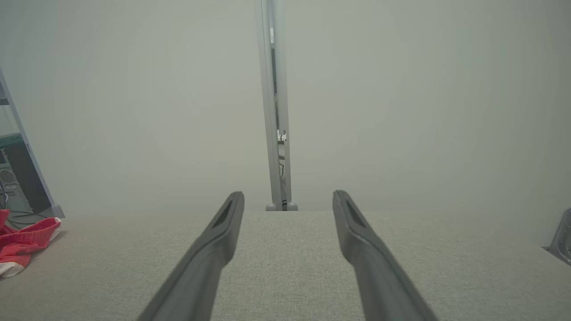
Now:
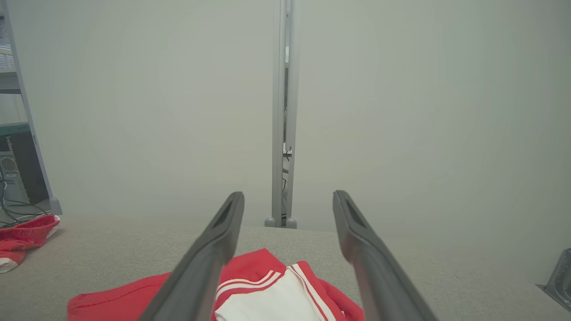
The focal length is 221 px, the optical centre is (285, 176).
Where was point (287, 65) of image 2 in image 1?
[273, 46]
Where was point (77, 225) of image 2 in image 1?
[79, 226]
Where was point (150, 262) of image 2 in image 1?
[153, 253]
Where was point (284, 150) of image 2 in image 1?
[279, 137]
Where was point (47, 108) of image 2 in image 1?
[38, 115]
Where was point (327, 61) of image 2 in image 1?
[314, 39]
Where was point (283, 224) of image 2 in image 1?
[285, 209]
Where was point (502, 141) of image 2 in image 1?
[496, 106]
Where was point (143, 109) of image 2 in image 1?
[133, 107]
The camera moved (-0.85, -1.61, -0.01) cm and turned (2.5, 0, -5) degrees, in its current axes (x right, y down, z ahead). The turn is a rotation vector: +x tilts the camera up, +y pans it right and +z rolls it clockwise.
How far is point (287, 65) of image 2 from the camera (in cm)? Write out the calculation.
In image 1: (273, 46)
Lens distortion: small
With the camera's turn undone = (273, 46) rotated by (-2.5, 0, 5) degrees = (284, 58)
Shift in y = 58 − 65 = -7 px, too small to triangulate
Depth by eye ≈ 66.0 cm
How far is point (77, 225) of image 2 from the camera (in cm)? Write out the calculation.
In image 1: (79, 226)
Lens distortion: too large to triangulate
Depth by eye ≈ 46.0 cm
